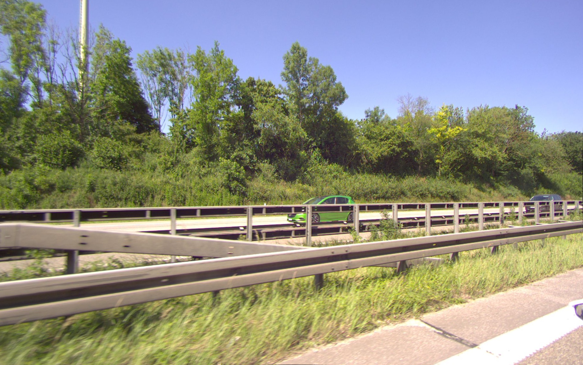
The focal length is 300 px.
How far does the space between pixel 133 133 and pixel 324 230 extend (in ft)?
88.8

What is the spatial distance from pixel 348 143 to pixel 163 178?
22964 mm

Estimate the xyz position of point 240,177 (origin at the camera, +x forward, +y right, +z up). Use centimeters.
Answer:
(2779, -499, 65)

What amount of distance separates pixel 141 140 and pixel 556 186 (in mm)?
82336

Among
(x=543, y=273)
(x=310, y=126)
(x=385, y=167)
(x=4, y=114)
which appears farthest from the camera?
(x=385, y=167)

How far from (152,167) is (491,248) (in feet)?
89.6

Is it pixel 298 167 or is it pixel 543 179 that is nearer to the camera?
pixel 298 167

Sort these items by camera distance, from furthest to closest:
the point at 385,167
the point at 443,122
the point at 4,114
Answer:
the point at 443,122 → the point at 385,167 → the point at 4,114

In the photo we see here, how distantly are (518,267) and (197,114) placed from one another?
90.1 feet

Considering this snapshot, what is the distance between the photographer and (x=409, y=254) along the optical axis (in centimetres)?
439

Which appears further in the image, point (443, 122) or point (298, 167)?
point (443, 122)

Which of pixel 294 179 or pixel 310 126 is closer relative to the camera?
pixel 294 179

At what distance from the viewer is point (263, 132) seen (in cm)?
3237

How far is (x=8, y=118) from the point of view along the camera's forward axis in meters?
25.2

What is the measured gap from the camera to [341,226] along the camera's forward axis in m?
7.01

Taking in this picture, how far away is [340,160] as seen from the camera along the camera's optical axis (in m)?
40.4

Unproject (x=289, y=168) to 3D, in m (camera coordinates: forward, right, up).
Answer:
(33.46, -0.44, 1.80)

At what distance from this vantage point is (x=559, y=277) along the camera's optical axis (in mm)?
4988

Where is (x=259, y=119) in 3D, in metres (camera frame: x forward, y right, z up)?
(31.34, -3.59, 6.56)

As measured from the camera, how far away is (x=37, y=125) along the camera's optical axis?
2498cm

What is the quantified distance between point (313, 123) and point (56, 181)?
26201 millimetres

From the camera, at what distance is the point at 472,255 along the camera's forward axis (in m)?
5.16

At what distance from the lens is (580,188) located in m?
70.3
